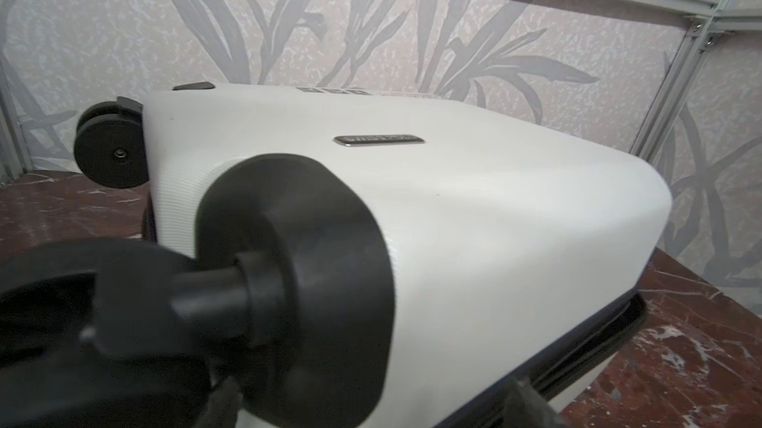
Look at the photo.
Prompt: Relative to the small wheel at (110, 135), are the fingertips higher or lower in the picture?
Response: lower

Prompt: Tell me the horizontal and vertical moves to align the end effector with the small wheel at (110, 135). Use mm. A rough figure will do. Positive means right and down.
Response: [-193, -19]

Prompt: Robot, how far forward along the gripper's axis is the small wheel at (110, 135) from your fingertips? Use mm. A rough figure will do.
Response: 194

